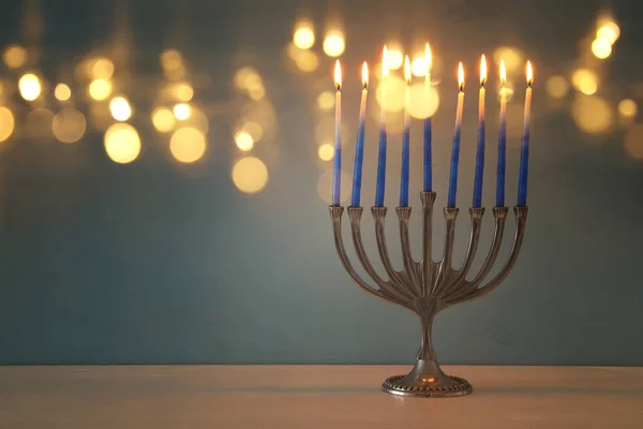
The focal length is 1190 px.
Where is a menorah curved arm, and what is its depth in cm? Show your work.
Pixel: (345, 257)
Opposite edges: (328, 208), (405, 307)
Apparent span = sqrt((405 - 328)^2 + (307 - 208)^2) = 125 px
Physical span ≈ 10.1 cm
Distance = focal length * physical span / apparent span = 1190 * 10.1 / 125 = 96.2 cm
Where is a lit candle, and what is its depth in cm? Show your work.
Pixel: (382, 134)
Opposite edges: (379, 205), (384, 48)
Apparent span = sqrt((384 - 379)^2 + (205 - 48)^2) = 157 px
Physical span ≈ 12.5 cm
Distance = focal length * physical span / apparent span = 1190 * 12.5 / 157 = 94.7 cm
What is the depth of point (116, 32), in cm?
110.0
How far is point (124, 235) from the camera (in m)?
1.10
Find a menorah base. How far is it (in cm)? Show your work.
Pixel: (427, 383)
Opposite edges: (384, 381), (470, 385)
Apparent span = sqrt((470 - 384)^2 + (385 - 381)^2) = 86 px
Physical span ≈ 6.9 cm
Distance = focal length * physical span / apparent span = 1190 * 6.9 / 86 = 95.5 cm
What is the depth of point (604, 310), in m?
1.09
